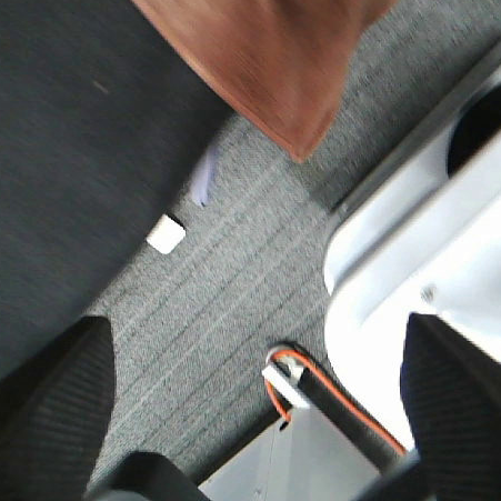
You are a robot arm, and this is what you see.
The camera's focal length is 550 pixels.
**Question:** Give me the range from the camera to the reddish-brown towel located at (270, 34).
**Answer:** 22.6cm.

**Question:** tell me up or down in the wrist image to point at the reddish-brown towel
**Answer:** Up.

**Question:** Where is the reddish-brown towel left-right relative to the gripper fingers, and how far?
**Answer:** Right: 0.8cm.

